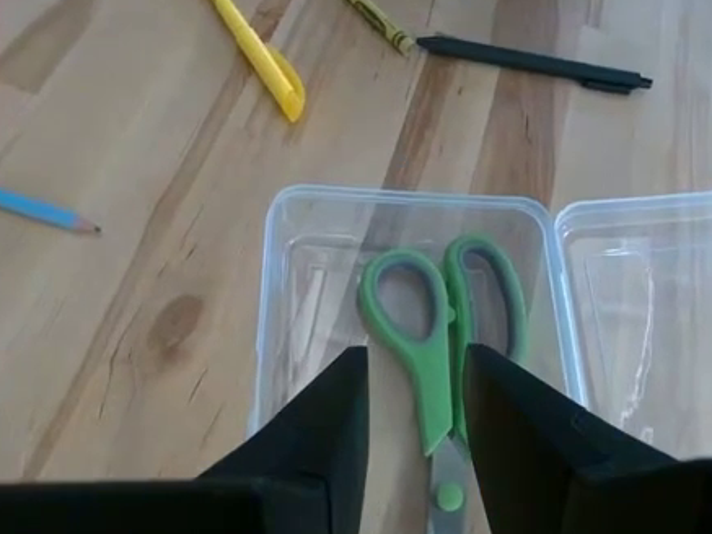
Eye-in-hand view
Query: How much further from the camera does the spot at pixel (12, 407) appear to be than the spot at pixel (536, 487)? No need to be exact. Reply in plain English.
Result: 14 cm farther.
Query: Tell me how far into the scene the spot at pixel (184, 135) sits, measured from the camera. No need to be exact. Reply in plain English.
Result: 27 cm or so.
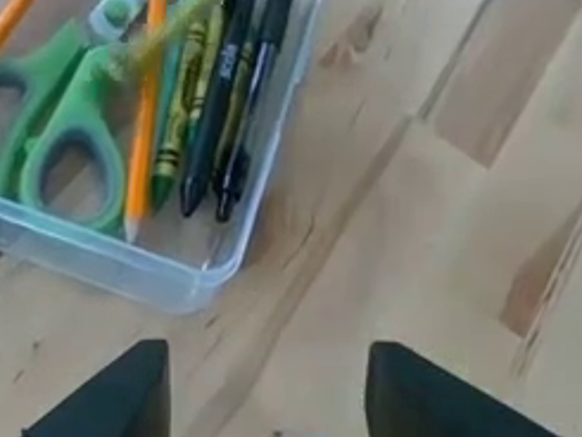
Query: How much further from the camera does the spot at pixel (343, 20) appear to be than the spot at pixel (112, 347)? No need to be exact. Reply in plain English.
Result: 11 cm farther.
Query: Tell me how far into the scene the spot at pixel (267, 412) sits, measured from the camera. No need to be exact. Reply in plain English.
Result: 27 cm or so.
